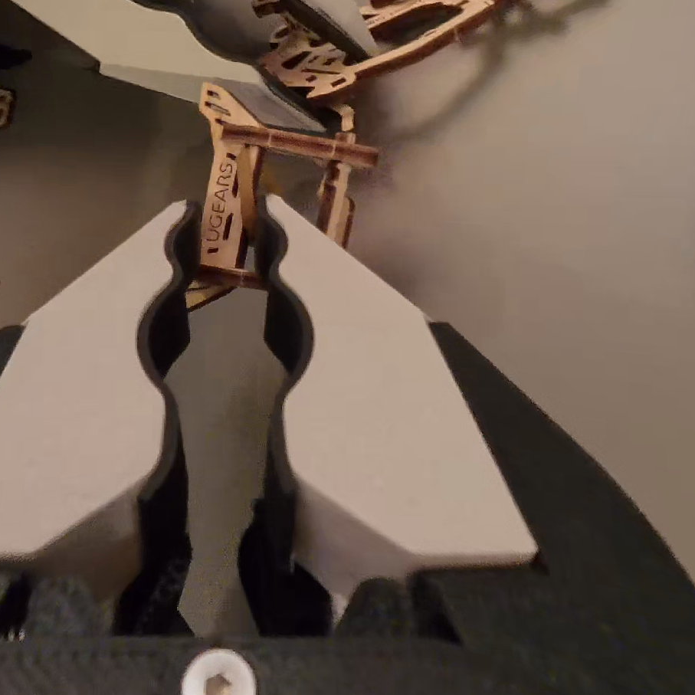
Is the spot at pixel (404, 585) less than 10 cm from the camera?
yes
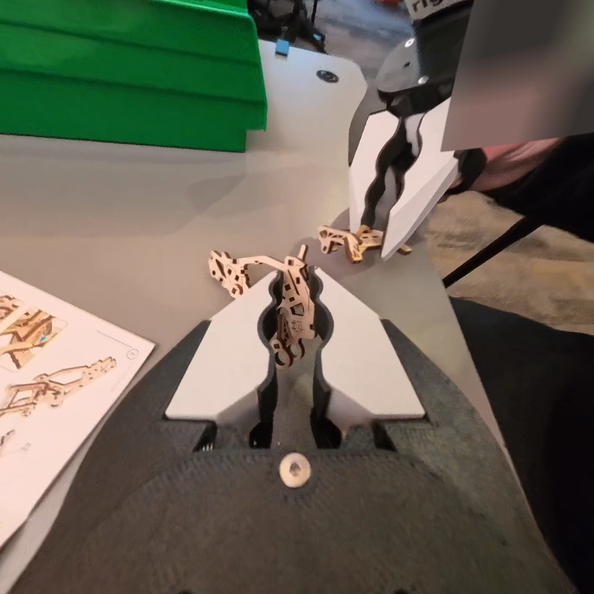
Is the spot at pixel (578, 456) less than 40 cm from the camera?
yes
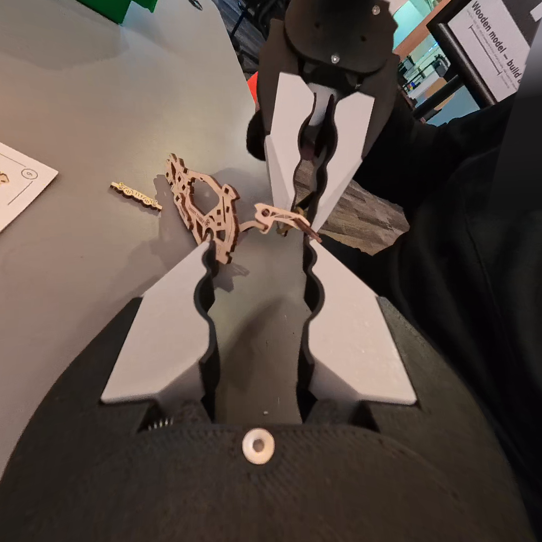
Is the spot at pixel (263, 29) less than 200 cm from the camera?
no
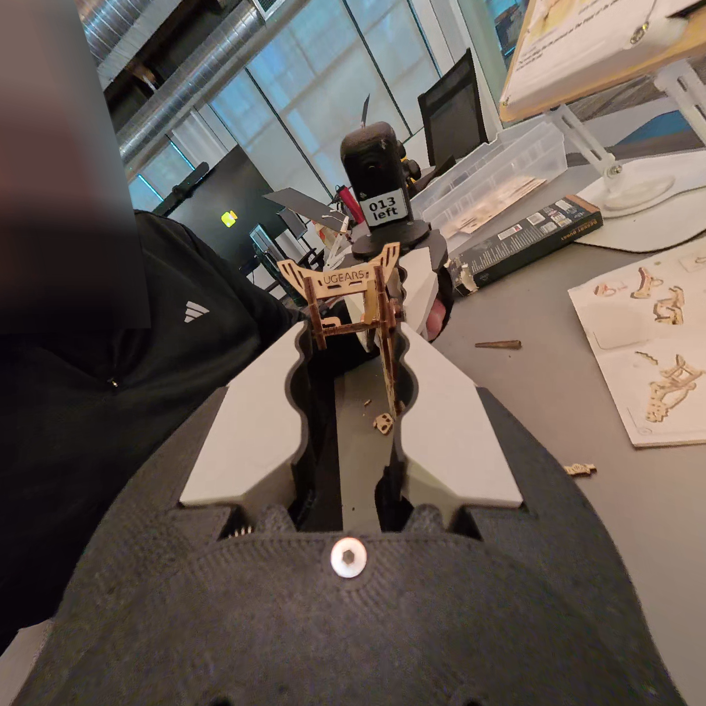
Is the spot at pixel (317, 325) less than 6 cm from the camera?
no
